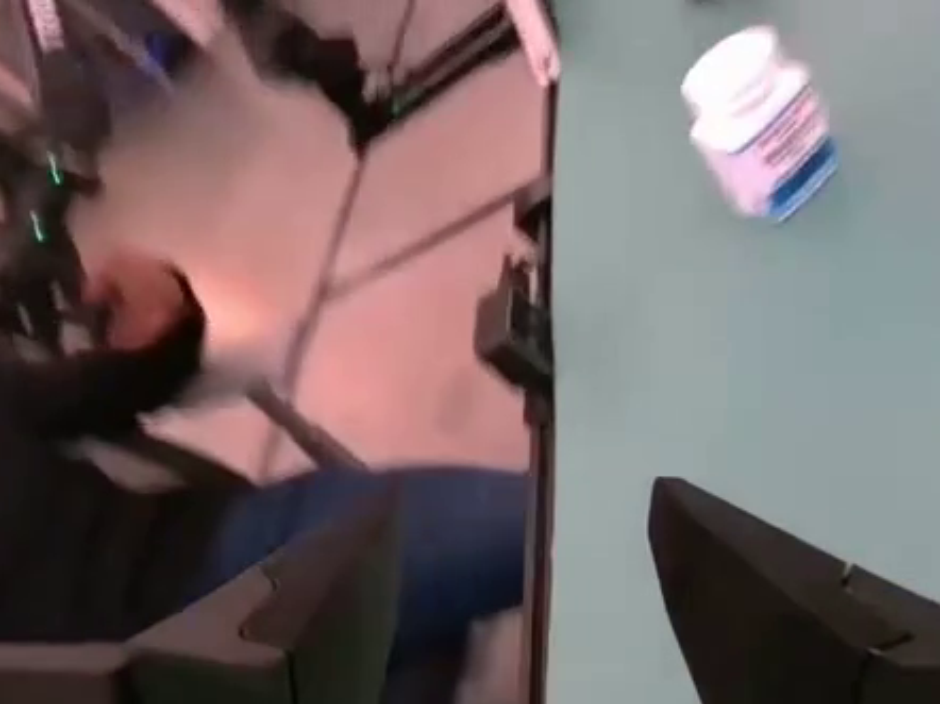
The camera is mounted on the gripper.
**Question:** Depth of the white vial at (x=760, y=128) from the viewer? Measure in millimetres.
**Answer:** 319mm

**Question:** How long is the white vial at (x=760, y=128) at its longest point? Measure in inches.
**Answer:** 3.5in

